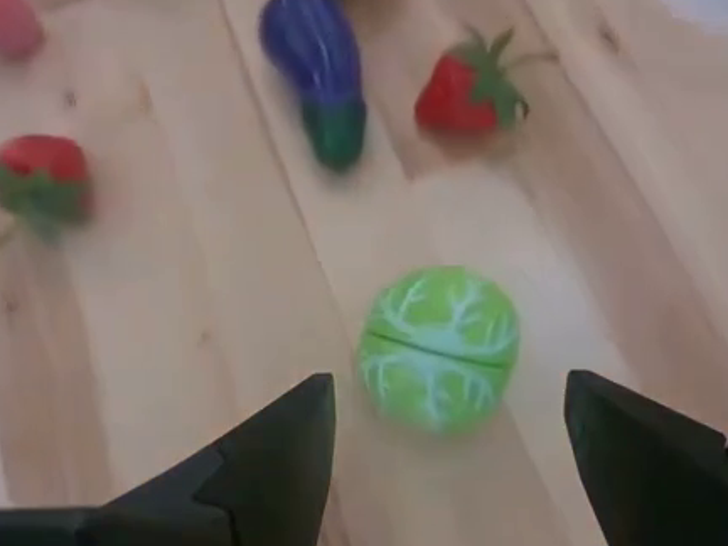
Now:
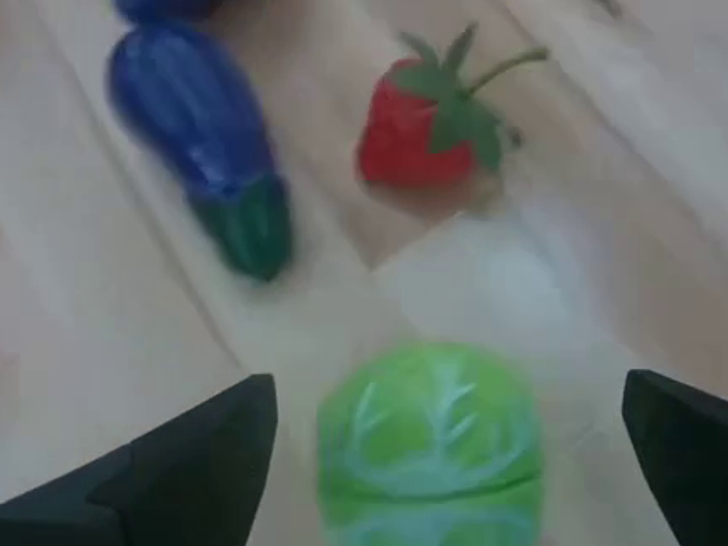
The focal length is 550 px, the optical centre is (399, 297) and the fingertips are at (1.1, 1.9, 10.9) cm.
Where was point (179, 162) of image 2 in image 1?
[299, 76]
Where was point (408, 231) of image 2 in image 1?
[439, 163]
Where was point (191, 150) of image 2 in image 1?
[311, 69]
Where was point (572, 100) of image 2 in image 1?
[571, 94]
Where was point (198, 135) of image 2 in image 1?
[318, 60]
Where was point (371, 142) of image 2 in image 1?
[428, 94]
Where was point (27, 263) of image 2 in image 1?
[167, 131]
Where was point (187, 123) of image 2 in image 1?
[313, 51]
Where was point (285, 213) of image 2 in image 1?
[362, 126]
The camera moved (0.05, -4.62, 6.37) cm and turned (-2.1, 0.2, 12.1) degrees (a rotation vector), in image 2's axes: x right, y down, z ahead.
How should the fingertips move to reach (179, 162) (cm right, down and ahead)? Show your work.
In image 1: (299, 76)
Lens distortion: small
Corrected for the turn = (299, 76) rotated by (2.1, -0.2, -12.1) degrees = (249, 79)
Disparity in y = 79 - 162 = -83 px
Pixels from centre = 79 - 297 = -218 px
Depth = (focal length * move down - pixels from centre * move ahead) / disparity = (550 * (-4.62) - (-218) * 6.37) / (-83) = (-2541 - (-1388.66)) / (-83) = -1152.34 / (-83) = 13.9 cm
Right of the camera = (x - centre x) * depth / focal length = (179 - 399) * 13.9 / 550 = -5.6 cm
Down from the camera = (y - centre y) * depth / focal length = (162 - 297) * 13.9 / 550 = -3.4 cm
From the fingertips = (right, down, depth) - fingertips = (-5.6, -3.4, 13.9) - (1.1, 1.9, 10.9) = (-6.7, -5.3, 3.0) cm
If I closed now, would that point be between the fingertips? no
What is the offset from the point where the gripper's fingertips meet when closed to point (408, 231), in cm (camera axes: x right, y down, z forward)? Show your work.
In image 1: (439, 163)
Lens distortion: small
Corrected for the turn = (439, 163) rotated by (2.1, -0.2, -12.1) degrees = (406, 136)
Disparity in y = 136 - 231 = -95 px
Pixels from centre = 136 - 297 = -161 px
Depth = (focal length * move down - pixels from centre * move ahead) / disparity = (550 * (-4.62) - (-161) * 6.37) / (-95) = (-2541 - (-1025.57)) / (-95) = -1515.43 / (-95) = 16.0 cm
Right of the camera = (x - centre x) * depth / focal length = (408 - 399) * 16.0 / 550 = 0.3 cm
Down from the camera = (y - centre y) * depth / focal length = (231 - 297) * 16.0 / 550 = -1.9 cm
From the fingertips = (right, down, depth) - fingertips = (0.3, -1.9, 16.0) - (1.1, 1.9, 10.9) = (-0.8, -3.8, 5.1) cm
If I closed now, would that point be between the fingertips? no
